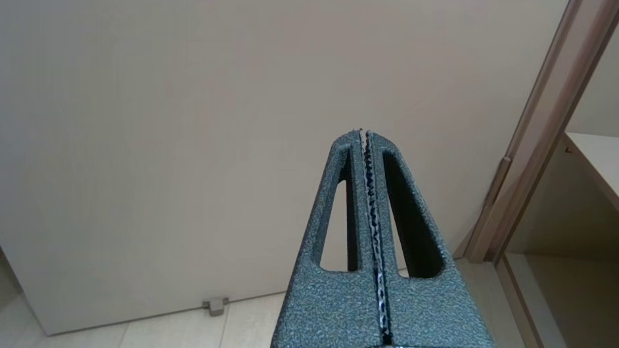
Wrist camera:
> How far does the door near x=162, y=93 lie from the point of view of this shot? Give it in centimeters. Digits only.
60.1
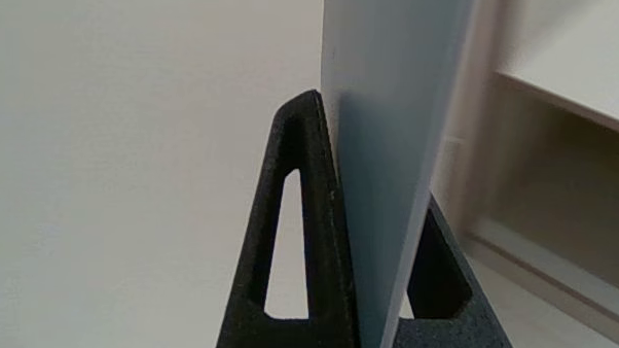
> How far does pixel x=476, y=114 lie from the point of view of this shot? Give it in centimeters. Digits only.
98.5
